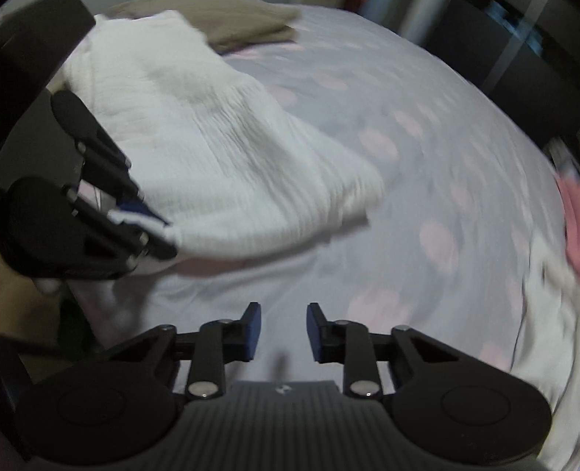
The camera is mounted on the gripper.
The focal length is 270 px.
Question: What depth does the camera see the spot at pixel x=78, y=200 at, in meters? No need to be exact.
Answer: 0.11 m

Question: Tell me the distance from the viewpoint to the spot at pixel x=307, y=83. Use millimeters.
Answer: 464 mm

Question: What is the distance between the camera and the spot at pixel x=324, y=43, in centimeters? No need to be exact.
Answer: 65 cm

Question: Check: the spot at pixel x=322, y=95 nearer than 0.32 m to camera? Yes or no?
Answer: no

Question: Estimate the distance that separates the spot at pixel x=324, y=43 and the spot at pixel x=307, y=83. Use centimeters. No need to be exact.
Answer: 33 cm

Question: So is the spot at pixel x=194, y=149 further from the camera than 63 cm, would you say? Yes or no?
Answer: no

